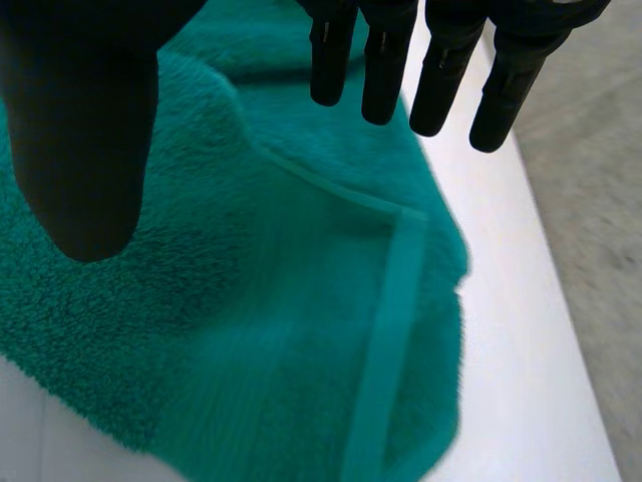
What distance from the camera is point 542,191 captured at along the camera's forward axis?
1.736 feet

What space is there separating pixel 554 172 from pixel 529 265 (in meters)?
0.15

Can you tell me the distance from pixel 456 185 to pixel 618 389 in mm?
307

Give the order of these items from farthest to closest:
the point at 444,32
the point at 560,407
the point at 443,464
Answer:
the point at 560,407
the point at 443,464
the point at 444,32

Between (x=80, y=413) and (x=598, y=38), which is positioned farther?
(x=598, y=38)

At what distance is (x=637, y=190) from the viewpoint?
450 millimetres

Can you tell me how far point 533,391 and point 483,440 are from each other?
11.1 centimetres

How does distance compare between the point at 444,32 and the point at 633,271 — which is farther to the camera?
the point at 633,271

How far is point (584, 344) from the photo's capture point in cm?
47.5

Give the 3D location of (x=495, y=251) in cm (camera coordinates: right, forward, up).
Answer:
(18.3, 40.7, -1.4)

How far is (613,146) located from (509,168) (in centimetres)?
11.7

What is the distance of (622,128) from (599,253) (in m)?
0.15

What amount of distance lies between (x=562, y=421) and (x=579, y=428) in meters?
0.04

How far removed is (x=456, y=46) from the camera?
126mm

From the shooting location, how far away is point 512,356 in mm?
363

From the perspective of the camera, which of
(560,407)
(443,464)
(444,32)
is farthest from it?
(560,407)

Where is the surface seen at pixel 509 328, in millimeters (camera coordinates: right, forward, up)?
(183, 376, -87)

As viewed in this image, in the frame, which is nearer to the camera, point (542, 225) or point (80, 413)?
point (80, 413)

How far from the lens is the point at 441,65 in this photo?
13.4 centimetres

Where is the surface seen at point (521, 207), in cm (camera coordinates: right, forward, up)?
(25.6, 49.5, 3.8)

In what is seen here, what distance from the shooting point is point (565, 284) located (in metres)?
0.50

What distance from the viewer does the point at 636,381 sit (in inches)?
17.12

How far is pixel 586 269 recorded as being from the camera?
48.1 cm
